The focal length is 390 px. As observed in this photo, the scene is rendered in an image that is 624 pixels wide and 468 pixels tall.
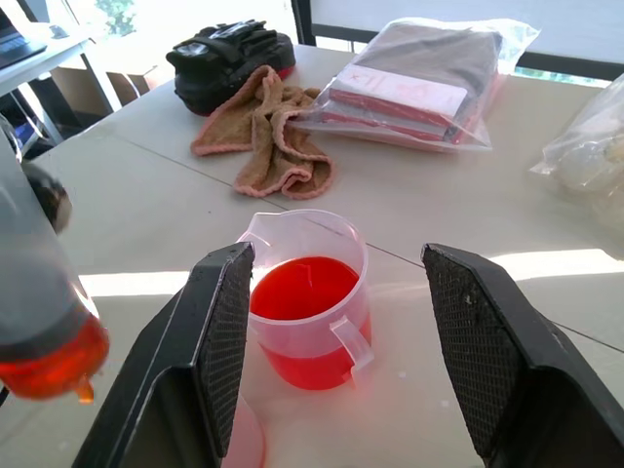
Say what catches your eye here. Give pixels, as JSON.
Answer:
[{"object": "tabletop", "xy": [156, 195]}]

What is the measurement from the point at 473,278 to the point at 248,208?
0.392 metres

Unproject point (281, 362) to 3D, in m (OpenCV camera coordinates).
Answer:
(-0.017, 0.088, 0.260)

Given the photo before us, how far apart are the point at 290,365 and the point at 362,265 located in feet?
0.275

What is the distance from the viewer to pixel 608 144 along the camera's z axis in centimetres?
34.6

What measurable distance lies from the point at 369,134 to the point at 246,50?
11.06 inches

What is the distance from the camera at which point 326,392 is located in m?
0.288

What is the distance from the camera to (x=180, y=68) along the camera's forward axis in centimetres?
61.0

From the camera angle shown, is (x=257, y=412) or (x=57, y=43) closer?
(x=257, y=412)

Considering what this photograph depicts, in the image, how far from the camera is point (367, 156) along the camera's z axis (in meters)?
0.485

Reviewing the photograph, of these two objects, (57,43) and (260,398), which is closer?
(260,398)

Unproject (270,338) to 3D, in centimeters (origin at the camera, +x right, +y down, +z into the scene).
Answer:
(-2.2, 6.4, 23.3)

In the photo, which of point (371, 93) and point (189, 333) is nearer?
point (189, 333)

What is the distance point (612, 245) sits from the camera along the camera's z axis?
337mm

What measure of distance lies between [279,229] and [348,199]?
0.579 ft

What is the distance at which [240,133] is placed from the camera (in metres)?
0.540

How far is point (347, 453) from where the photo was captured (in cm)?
25.6

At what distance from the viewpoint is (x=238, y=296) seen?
0.082m
